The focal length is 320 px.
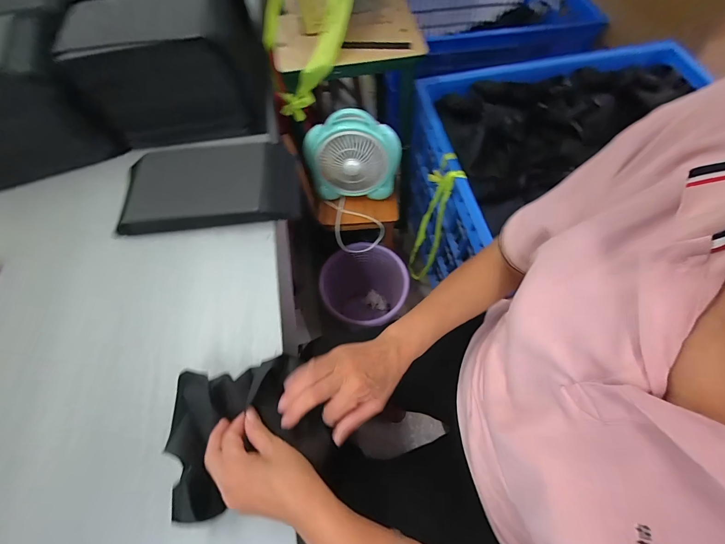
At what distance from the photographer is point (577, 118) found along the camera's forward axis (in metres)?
0.889

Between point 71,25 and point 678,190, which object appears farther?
point 71,25

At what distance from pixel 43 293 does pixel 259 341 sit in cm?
38.9

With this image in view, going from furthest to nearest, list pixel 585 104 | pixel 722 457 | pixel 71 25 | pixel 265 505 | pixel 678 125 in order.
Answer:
1. pixel 585 104
2. pixel 71 25
3. pixel 265 505
4. pixel 678 125
5. pixel 722 457

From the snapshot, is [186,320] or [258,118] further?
[258,118]

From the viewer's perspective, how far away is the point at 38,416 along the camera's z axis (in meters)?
0.473

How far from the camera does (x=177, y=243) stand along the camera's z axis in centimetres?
56.7

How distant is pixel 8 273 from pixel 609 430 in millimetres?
808

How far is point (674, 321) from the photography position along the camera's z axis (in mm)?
172

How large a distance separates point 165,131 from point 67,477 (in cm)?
56.2

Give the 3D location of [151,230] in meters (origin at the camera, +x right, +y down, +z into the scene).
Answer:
(-0.348, -0.069, 0.530)

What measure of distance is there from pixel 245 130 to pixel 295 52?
27.9cm

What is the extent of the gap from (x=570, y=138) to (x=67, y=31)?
1084 mm

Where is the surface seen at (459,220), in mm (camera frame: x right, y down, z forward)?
(252, -133, 835)

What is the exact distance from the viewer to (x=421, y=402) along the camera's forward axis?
0.564 metres

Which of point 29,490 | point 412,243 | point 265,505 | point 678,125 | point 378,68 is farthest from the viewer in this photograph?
point 412,243

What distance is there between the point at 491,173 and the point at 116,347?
87.0 centimetres

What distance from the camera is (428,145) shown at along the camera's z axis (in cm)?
92.4

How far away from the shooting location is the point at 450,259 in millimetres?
947

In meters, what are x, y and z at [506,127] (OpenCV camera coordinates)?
(0.369, -0.369, 0.824)

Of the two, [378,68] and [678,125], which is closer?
[678,125]

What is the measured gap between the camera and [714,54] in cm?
101.4

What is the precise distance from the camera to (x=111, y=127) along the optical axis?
0.553m
